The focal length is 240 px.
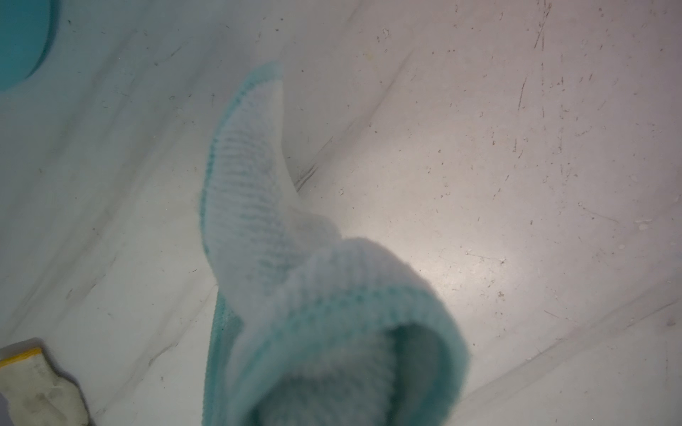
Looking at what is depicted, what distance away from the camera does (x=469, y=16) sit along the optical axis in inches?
6.47

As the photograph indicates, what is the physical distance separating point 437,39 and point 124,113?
0.26 m

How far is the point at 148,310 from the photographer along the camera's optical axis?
0.24 metres

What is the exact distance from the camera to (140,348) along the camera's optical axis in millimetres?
252

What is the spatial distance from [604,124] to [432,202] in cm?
12.5

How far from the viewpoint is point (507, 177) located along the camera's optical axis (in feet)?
0.59

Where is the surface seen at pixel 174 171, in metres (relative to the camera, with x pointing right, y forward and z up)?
(-0.142, 0.210, 0.032)

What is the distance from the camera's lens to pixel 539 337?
201mm

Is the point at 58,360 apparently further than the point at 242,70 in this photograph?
Yes

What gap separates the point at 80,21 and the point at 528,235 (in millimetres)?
396

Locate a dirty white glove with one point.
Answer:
[40,383]

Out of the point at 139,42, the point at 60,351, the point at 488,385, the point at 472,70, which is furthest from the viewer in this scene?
the point at 60,351

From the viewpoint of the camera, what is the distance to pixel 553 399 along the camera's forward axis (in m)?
0.21

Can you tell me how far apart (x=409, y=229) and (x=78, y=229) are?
31.4cm

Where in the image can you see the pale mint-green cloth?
[295, 276]

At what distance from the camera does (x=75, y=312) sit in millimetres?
252

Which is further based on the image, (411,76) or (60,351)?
(60,351)

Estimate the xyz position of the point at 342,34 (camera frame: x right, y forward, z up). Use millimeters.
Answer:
(4, 175, 121)

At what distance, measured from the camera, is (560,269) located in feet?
0.62
